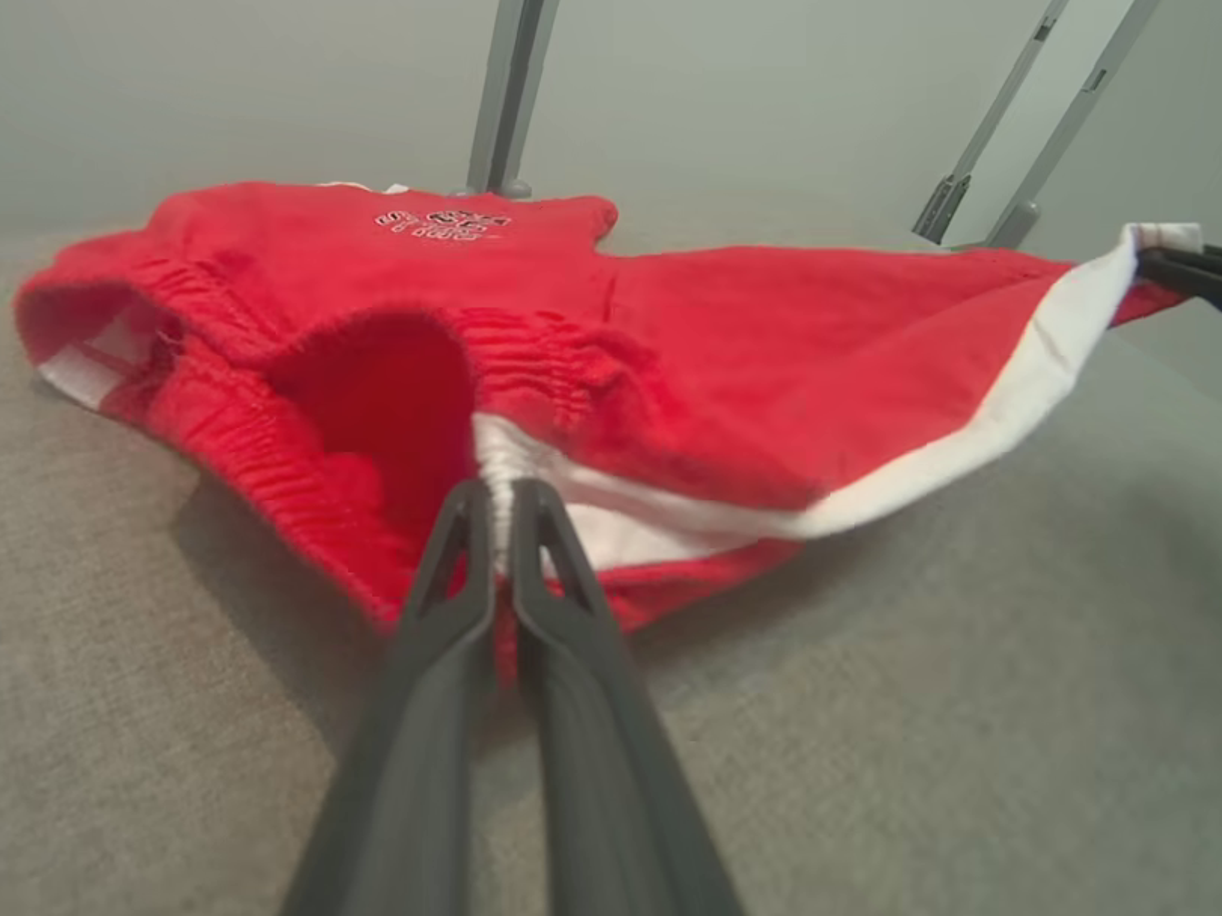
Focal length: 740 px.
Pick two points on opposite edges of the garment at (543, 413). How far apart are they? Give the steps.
True span ≈ 25.3 cm
Edge pixels: (62, 390), (1022, 437)
Apparent span = √((1022 - 62)² + (437 - 390)²) = 961 px
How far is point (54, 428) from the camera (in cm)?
19.2
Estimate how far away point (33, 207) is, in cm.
53.0
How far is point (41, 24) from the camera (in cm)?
46.4
